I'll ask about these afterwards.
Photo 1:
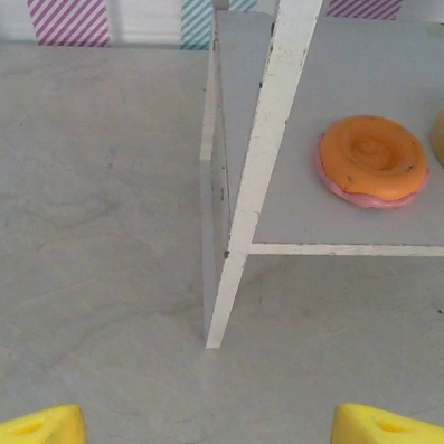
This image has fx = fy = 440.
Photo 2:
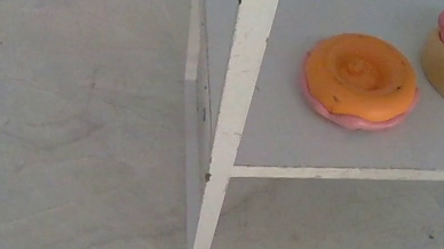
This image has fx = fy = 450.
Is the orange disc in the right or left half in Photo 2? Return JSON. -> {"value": "right"}
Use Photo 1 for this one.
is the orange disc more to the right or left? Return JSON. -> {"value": "right"}
